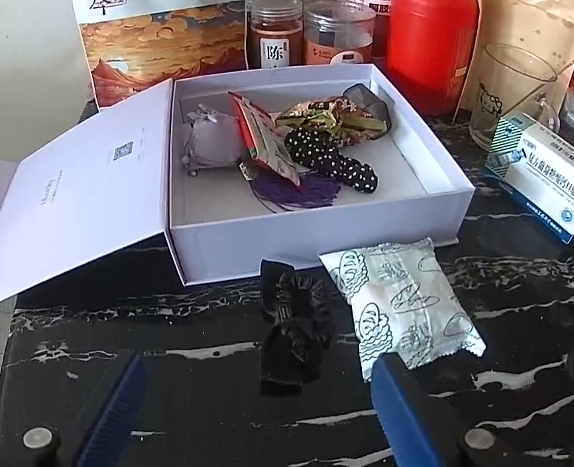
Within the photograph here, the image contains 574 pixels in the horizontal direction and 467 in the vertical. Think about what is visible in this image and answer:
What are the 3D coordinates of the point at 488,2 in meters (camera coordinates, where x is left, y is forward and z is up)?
(-0.235, 0.372, 0.263)

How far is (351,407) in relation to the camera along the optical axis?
9.32 inches

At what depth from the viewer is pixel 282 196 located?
0.35 m

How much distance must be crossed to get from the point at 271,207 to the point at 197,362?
0.15 metres

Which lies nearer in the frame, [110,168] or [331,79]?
[110,168]

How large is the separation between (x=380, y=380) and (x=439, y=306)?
0.14 metres

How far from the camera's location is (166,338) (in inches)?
10.50

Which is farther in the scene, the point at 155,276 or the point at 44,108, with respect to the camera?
the point at 44,108

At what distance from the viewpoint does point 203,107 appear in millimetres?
378

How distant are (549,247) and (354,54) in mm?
295

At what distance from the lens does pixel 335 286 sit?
300mm

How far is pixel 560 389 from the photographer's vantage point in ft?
0.77

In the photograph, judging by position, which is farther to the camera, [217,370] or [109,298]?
[109,298]

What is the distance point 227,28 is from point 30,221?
0.28 m

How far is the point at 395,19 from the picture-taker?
0.41 meters

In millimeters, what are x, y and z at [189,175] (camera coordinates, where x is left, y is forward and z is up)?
(93, 379, 56)

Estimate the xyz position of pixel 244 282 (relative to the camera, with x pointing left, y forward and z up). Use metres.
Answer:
(0.032, 0.300, -0.037)

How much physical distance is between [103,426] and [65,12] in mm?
650

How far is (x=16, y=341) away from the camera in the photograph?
10.03 inches

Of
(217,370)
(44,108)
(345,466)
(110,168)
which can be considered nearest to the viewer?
(345,466)

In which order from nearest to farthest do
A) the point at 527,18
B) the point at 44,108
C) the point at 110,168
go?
1. the point at 110,168
2. the point at 527,18
3. the point at 44,108

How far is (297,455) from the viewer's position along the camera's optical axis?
0.706 ft

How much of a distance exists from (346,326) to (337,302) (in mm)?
21
